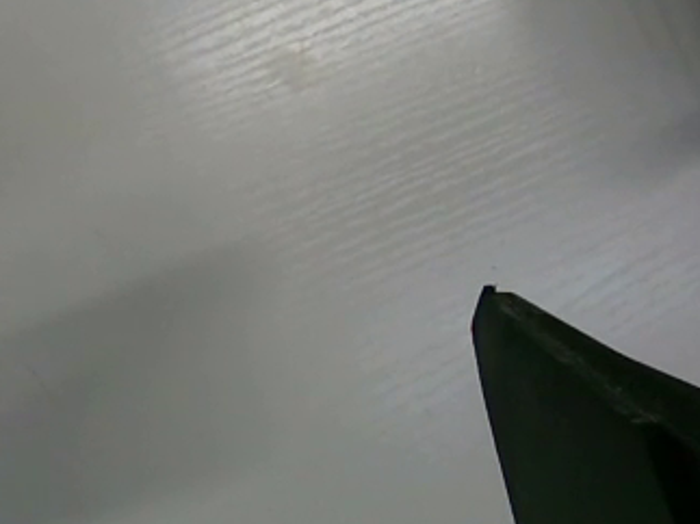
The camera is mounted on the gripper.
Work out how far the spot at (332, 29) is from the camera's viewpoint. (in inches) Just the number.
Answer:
9.5
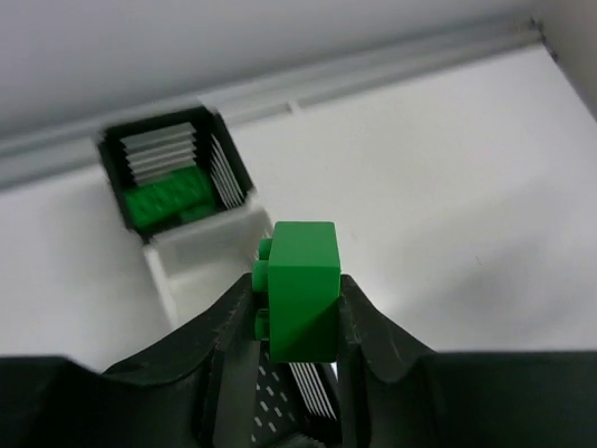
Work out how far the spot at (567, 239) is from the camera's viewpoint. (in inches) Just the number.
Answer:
18.7
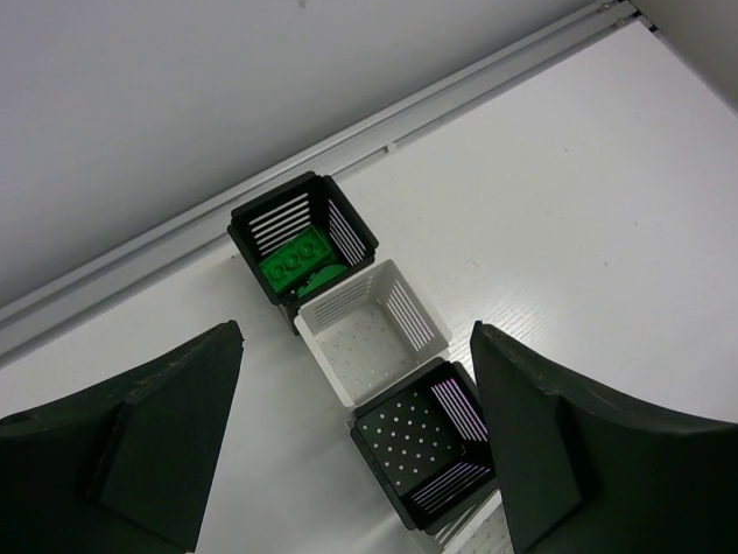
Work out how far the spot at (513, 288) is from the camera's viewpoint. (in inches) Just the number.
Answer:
17.2
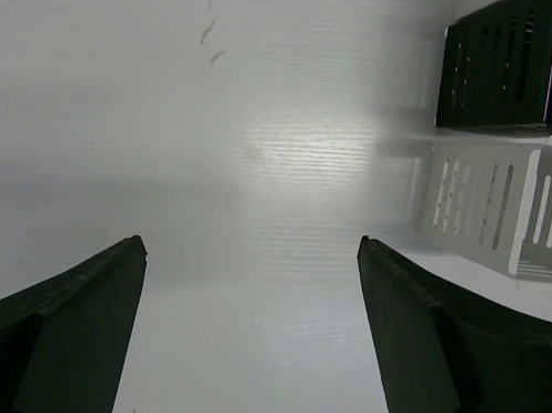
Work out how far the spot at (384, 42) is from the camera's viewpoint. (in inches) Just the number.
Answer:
12.3
